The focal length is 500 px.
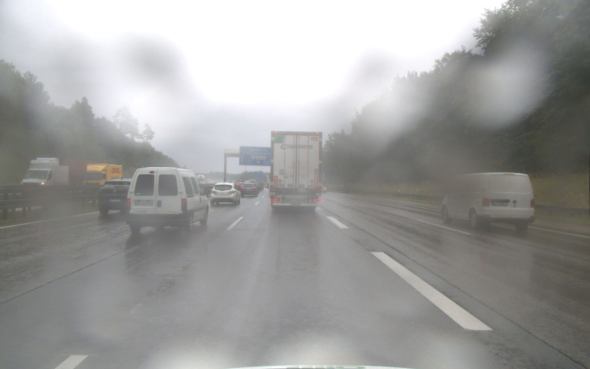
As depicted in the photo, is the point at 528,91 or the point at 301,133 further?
the point at 528,91

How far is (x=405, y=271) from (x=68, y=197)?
1924 cm

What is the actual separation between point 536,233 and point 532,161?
145ft

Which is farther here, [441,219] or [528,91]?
[528,91]

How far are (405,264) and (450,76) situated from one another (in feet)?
196

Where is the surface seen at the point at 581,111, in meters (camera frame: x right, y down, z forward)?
(21.37, -5.06, 37.68)

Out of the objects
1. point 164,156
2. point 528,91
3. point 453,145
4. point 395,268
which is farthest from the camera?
point 453,145

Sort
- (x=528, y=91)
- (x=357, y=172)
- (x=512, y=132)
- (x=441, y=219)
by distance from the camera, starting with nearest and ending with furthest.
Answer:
1. (x=441, y=219)
2. (x=357, y=172)
3. (x=528, y=91)
4. (x=512, y=132)

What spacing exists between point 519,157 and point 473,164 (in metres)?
19.8

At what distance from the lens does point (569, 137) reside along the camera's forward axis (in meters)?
36.7

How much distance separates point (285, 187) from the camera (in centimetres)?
2488

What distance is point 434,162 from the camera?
6864 centimetres

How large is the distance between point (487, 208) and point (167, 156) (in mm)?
10297

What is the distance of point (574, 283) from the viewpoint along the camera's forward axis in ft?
25.4

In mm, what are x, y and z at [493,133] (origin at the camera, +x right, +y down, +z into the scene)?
(21457, -5034, 55089)

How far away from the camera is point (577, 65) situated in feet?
119

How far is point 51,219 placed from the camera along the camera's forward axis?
62.5 feet

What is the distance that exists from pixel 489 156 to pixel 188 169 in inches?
1807

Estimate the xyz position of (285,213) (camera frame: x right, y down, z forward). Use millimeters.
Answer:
(-695, 1527, 24925)

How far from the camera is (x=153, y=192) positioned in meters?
13.8

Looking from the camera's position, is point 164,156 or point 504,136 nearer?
point 164,156

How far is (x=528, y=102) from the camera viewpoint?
45.4 meters

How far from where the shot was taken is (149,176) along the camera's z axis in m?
13.9
